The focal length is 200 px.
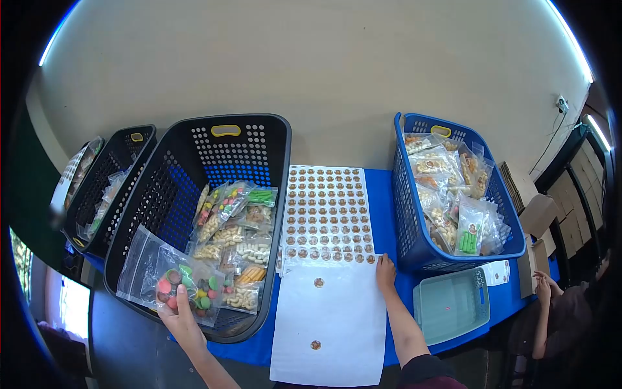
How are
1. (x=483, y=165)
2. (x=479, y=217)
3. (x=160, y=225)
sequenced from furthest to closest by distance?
(x=483, y=165)
(x=160, y=225)
(x=479, y=217)

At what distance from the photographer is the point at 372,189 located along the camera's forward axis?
2.701 ft

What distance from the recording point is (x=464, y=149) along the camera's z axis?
0.656 meters

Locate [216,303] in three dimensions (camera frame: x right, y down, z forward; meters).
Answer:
(-0.156, 0.169, 0.257)

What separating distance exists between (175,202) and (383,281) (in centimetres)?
73.5

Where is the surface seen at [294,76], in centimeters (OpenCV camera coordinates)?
(-8.1, -50.2, 71.2)

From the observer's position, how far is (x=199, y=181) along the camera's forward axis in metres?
0.683

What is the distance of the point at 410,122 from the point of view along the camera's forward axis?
65.4 cm

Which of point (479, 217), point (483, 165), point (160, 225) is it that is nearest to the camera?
point (479, 217)

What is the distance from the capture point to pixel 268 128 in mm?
550

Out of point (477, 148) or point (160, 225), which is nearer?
point (160, 225)

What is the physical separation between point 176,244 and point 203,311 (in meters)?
0.452

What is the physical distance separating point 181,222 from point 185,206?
0.210 ft

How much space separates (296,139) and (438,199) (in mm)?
617

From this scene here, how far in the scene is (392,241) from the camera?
0.681 metres

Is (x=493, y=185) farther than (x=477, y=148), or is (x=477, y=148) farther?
(x=477, y=148)

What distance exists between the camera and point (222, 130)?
1.785 feet

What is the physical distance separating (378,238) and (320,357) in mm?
462

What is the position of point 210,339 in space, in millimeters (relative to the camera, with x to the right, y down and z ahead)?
(-165, 226, 223)

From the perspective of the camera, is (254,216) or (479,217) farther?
(254,216)

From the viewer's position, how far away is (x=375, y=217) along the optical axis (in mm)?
743

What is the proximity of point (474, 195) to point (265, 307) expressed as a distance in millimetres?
814

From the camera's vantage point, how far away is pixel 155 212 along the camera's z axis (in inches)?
18.37
